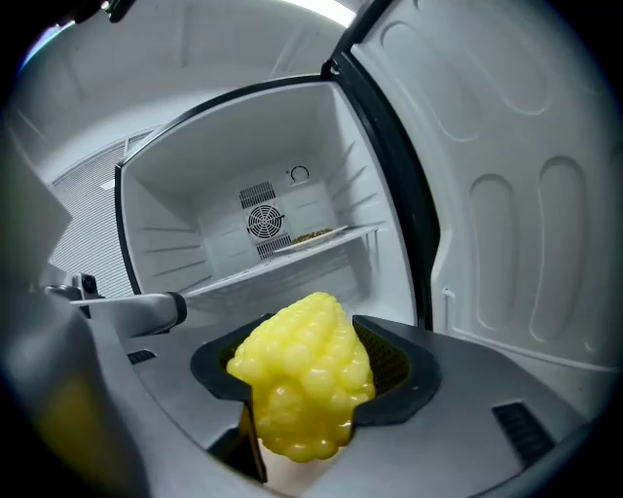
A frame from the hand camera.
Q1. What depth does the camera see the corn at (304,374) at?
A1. 2.2 inches

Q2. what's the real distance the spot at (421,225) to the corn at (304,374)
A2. 6.1 inches

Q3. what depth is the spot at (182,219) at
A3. 10.5 inches

